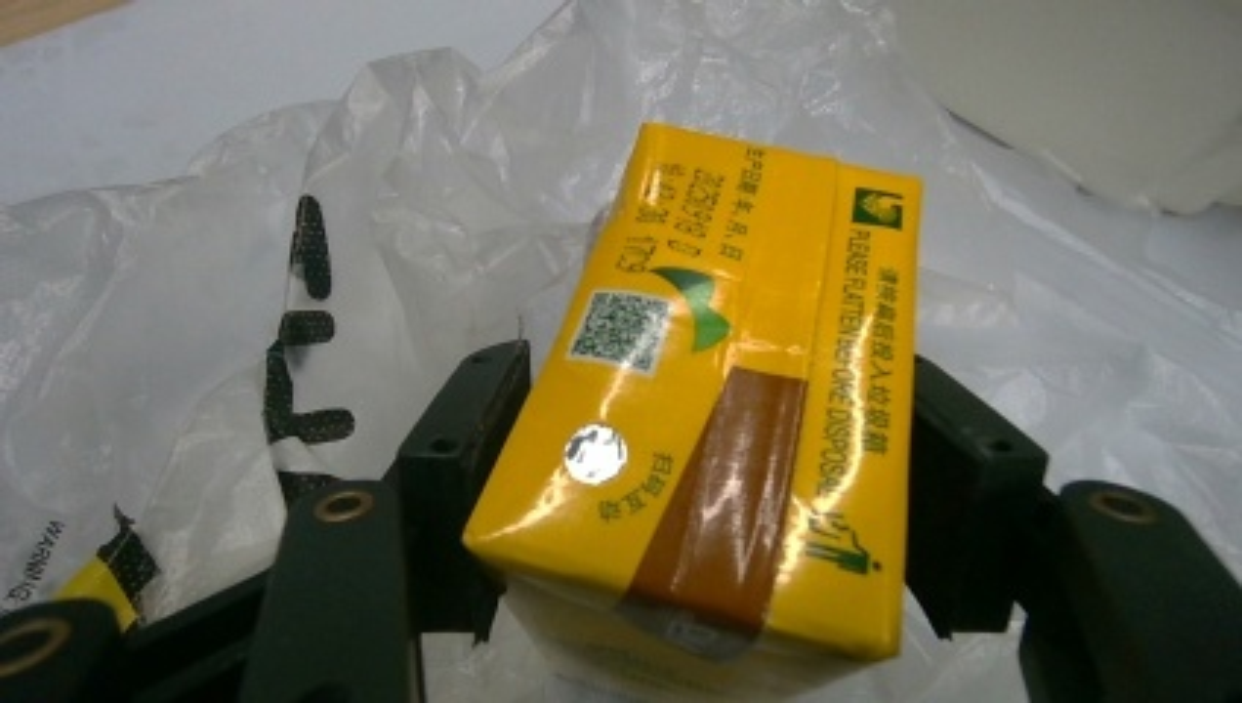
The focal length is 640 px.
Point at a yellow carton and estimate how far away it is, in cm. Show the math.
Pixel: (686, 516)
Edge pixels: (538, 382), (905, 456)
Apparent size = √((905 − 538)² + (456 − 382)²) = 374 px
Real size ≈ 3.3 cm
Distance from the camera = focal length × real size ÷ apparent size = 640 × 3.3 ÷ 374 = 5.6 cm
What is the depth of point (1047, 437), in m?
0.178
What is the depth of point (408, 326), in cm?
12.7
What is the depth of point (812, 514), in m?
0.052
